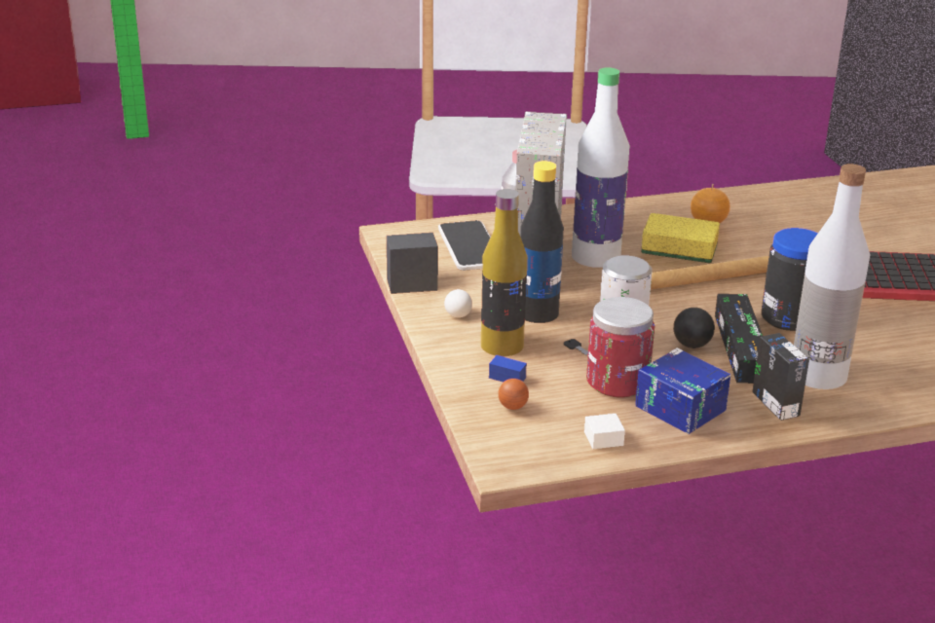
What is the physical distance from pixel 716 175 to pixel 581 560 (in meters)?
1.941

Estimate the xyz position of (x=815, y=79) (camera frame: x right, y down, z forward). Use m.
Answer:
(1.292, -0.862, 5.137)

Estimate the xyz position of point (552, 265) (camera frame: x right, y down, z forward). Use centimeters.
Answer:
(11.8, -6.4, 192.4)

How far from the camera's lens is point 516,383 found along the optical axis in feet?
5.774

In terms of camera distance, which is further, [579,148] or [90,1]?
[90,1]

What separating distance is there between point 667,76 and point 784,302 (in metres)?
3.331

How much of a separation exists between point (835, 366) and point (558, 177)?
45.8 centimetres

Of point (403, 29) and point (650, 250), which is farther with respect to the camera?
point (403, 29)

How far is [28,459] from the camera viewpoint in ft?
9.928

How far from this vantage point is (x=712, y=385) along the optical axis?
5.679 feet

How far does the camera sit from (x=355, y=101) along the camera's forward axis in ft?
15.981

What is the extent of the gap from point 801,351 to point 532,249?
387 millimetres

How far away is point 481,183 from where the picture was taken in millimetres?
3212

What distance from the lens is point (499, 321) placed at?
1861 mm

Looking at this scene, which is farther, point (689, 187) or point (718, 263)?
point (689, 187)

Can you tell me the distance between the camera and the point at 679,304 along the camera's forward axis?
6.629 ft

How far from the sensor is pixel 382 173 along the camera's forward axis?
4350mm
